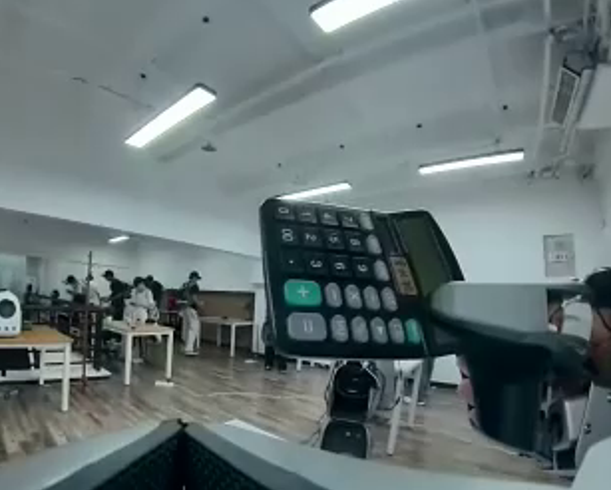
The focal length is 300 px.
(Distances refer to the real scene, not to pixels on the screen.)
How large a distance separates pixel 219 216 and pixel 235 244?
0.60 metres

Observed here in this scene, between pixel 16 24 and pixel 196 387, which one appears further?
pixel 196 387

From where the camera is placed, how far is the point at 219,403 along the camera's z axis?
9.598 ft

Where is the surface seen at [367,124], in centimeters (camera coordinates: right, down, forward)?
(78.0, -141.7, 370.0)

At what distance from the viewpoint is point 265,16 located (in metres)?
2.23

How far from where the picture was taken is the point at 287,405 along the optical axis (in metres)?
3.23

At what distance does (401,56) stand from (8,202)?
13.985ft

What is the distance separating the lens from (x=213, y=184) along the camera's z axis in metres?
4.97

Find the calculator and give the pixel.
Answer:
(341, 283)

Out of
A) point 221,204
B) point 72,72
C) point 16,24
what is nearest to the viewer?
point 16,24

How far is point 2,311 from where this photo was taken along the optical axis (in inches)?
59.92

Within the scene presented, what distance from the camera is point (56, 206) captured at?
8.836ft

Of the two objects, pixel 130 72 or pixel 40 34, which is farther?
pixel 130 72

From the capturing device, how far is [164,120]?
7.356 ft

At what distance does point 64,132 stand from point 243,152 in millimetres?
2437

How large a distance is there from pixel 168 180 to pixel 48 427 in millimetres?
3727

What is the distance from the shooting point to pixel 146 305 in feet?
13.43

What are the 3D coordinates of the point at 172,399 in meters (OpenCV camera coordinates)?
(-1.344, 1.696, 2.761)
